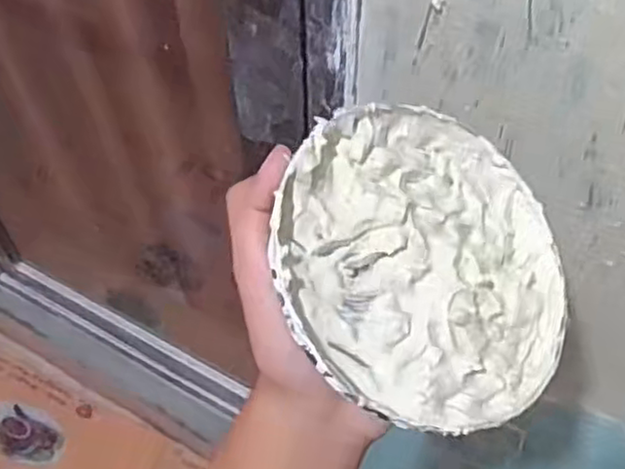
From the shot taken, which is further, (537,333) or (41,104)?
(41,104)

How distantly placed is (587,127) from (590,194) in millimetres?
50

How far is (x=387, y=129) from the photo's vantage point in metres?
0.34

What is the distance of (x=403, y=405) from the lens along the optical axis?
0.950 feet

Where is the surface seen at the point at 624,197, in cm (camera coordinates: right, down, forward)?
(18.6, -2.2, 42.4)

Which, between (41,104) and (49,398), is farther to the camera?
(49,398)

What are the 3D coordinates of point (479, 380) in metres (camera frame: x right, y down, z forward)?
(0.073, 0.064, 0.311)

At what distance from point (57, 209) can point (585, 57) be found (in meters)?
1.32

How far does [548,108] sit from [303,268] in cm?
19.6

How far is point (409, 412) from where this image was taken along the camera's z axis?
0.29 meters

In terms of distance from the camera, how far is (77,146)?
1433mm

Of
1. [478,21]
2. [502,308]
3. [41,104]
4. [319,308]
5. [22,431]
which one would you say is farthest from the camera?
[22,431]

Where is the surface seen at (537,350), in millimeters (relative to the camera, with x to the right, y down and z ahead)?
(106, 55, 336)

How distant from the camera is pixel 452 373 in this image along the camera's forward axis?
12.03 inches

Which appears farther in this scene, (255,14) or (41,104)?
(41,104)

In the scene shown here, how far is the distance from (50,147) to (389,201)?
1.23 m

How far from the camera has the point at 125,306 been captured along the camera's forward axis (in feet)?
5.42

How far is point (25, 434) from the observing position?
1552mm

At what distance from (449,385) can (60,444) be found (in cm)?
144.8

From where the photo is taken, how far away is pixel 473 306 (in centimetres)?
32.2

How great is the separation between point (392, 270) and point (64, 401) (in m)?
1.46

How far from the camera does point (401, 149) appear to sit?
346mm

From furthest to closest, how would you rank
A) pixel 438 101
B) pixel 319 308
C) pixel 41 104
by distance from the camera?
1. pixel 41 104
2. pixel 438 101
3. pixel 319 308
